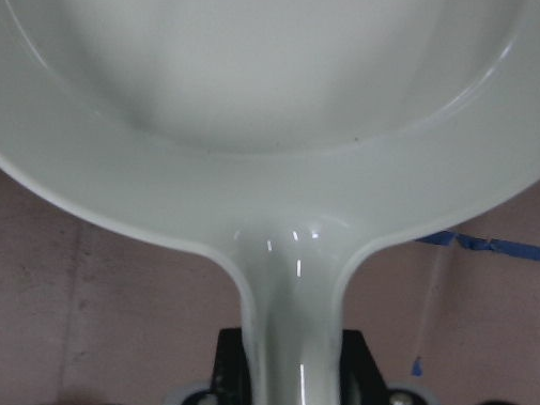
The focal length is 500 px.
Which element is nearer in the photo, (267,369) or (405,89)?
(267,369)

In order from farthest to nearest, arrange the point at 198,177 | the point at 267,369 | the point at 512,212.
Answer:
the point at 512,212 → the point at 198,177 → the point at 267,369

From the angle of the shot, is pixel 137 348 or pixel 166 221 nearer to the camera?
pixel 166 221

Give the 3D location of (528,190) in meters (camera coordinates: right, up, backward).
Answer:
(0.175, 0.008, -0.342)

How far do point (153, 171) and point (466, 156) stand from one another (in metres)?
0.10

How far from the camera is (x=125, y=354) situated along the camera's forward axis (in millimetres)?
359

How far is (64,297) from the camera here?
13.84 inches

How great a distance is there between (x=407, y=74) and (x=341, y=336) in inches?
3.97

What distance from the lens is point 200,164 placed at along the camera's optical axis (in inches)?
7.09

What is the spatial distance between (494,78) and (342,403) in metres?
0.12

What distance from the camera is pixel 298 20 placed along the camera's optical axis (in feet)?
0.59

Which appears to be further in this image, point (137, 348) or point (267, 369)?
point (137, 348)

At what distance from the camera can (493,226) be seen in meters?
0.35

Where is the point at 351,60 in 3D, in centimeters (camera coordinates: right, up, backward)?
(3.0, 5.3, -18.4)

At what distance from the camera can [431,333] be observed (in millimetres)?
359

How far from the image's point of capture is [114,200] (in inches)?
5.74

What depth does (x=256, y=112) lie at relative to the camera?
7.38 inches

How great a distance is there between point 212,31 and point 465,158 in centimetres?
9.8

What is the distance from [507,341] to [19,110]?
347mm

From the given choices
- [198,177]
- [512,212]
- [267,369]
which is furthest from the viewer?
[512,212]

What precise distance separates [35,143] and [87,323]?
241 millimetres

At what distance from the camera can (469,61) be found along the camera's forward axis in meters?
0.18

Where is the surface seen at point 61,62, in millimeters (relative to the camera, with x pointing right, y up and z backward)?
(-75, 50, -174)
